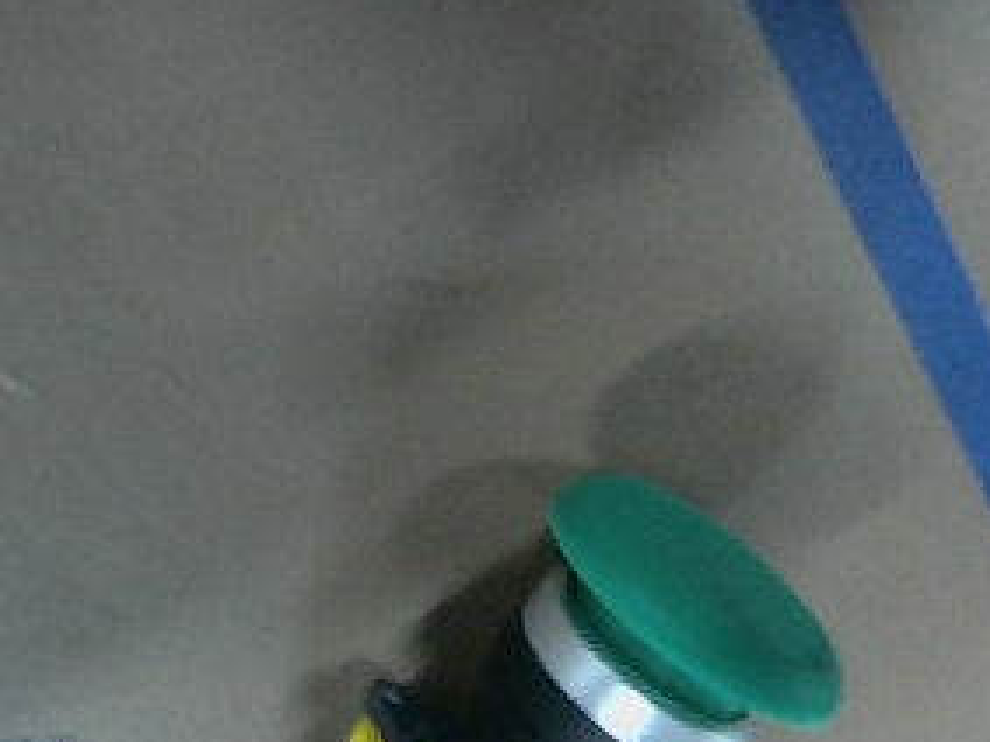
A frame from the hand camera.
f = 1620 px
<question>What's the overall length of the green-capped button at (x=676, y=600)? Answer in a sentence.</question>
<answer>Measured end to end, the green-capped button at (x=676, y=600) is approximately 1.4 inches.</answer>
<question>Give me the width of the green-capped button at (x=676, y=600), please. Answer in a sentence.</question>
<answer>The width across the green-capped button at (x=676, y=600) works out to 0.8 inches.</answer>
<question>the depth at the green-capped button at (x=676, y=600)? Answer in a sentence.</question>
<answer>The camera sees the green-capped button at (x=676, y=600) at a depth of 6.7 inches.</answer>
